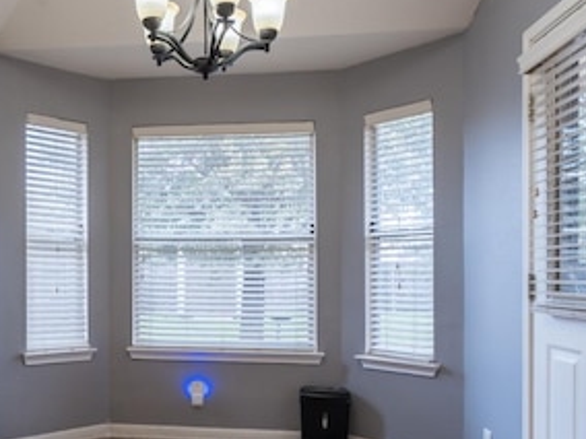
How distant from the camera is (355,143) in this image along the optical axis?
4.07 metres

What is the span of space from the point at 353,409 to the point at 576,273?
184 centimetres

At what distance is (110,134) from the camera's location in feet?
13.0

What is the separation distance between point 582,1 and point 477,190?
3.57 feet

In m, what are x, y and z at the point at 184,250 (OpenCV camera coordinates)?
(-0.76, 0.22, 3.97)

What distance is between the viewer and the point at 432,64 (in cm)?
380

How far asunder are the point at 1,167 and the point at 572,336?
10.1ft

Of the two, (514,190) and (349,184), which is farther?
(349,184)

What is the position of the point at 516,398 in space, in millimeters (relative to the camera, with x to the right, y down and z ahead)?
(985, 843, 2944)

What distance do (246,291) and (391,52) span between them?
1.74m

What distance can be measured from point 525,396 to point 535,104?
1277mm

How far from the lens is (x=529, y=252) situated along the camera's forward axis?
2879mm

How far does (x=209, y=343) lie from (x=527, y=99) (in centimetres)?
229

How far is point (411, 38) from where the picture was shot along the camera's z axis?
371 centimetres

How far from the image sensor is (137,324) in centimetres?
390

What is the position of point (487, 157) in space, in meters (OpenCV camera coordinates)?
(0.93, -0.29, 3.33)

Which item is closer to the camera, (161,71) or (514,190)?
(514,190)

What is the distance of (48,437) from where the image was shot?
3.45 metres

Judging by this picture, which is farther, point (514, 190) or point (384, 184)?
point (384, 184)

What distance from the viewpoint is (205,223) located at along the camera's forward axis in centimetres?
400

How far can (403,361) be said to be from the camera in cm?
371
